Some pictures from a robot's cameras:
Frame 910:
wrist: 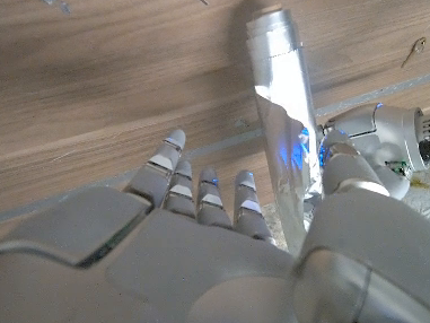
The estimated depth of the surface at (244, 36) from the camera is 270 mm.
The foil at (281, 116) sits 239 mm from the camera.
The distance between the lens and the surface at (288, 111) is 236 mm.
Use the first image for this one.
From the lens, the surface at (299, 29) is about 282 mm away.
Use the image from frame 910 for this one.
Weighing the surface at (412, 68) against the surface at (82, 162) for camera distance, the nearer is the surface at (82, 162).
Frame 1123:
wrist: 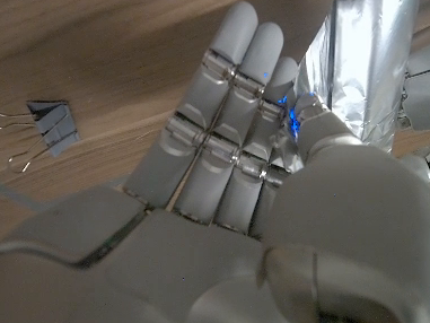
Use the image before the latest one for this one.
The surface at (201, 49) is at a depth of 268 mm.
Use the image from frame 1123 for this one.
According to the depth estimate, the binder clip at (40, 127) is 261 mm from the camera.
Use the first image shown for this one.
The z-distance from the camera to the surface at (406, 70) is 390 mm.
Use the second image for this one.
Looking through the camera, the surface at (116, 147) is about 340 mm away.
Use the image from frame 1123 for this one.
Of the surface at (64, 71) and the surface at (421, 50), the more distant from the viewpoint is the surface at (64, 71).
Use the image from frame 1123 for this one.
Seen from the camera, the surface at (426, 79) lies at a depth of 205 mm.
